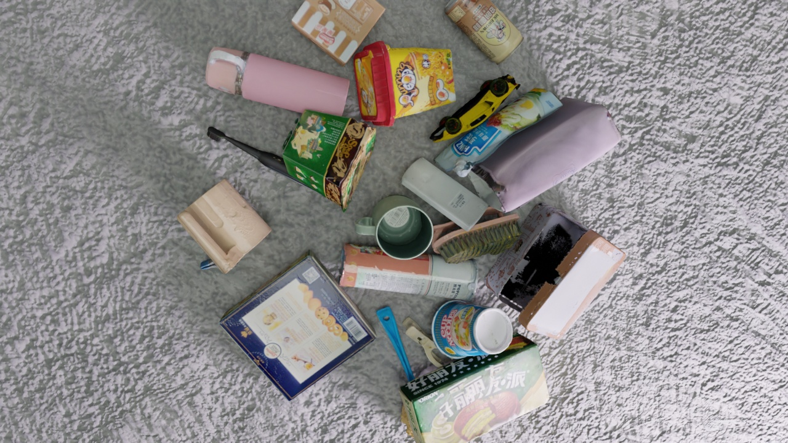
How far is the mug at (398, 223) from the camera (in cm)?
86.2
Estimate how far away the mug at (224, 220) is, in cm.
82.6
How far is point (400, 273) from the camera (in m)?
0.867
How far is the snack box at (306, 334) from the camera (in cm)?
91.4
